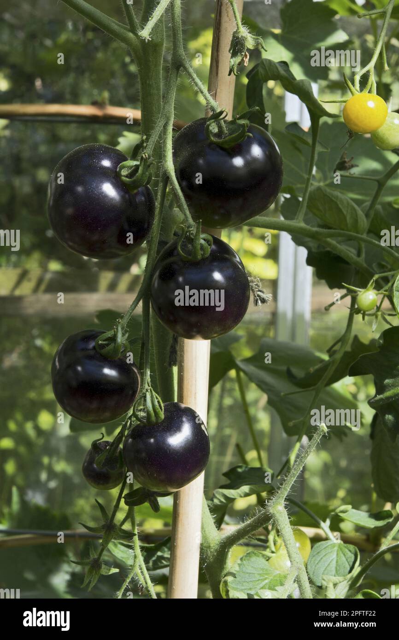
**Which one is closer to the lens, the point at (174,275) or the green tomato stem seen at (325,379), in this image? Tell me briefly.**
The point at (174,275).

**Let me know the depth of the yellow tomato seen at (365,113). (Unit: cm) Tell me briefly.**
Close to 45.8 cm.

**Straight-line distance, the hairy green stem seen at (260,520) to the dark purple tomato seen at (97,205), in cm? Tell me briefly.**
Approximately 18.3 cm.

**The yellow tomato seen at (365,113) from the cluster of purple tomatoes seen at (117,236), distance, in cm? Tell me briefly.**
I get 14.1 cm.

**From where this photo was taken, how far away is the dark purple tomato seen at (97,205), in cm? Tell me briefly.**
That's 40.6 cm.

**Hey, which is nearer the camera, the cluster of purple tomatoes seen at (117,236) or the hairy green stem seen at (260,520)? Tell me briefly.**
The cluster of purple tomatoes, it seems.

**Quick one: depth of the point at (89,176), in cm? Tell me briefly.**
Roughly 40.7 cm from the viewpoint.

